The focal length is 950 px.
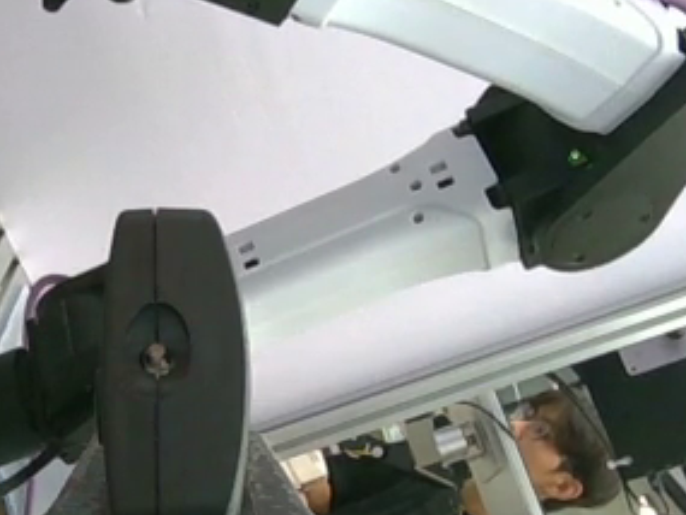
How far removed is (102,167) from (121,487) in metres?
0.740

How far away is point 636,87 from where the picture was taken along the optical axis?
427 millimetres

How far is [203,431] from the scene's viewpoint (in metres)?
0.082

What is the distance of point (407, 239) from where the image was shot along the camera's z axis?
472mm

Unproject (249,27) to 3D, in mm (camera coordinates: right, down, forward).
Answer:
(-78, -185, 774)

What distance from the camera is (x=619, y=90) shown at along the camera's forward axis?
0.427 m

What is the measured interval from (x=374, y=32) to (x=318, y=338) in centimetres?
53.7

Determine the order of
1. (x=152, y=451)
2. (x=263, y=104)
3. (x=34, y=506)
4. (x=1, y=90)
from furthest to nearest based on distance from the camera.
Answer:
(x=263, y=104) → (x=1, y=90) → (x=34, y=506) → (x=152, y=451)

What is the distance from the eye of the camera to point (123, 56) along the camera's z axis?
29.88 inches

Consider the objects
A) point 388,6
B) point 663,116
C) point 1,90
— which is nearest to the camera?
point 388,6

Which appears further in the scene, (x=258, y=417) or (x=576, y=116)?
(x=258, y=417)

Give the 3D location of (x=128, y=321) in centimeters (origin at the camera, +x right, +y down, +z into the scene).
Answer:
(-2.0, 0.6, 8.5)

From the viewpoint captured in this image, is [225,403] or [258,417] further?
[258,417]

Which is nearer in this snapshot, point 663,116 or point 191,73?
point 663,116

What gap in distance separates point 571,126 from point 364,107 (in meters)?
0.383

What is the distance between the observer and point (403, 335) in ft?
2.917

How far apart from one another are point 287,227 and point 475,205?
93 millimetres

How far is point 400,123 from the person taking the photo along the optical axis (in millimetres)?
828

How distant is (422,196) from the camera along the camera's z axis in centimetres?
47.7

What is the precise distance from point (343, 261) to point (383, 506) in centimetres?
115.0

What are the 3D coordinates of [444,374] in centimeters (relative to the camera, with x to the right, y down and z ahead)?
(9.2, 11.0, 90.2)

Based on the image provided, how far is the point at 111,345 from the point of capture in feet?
0.276
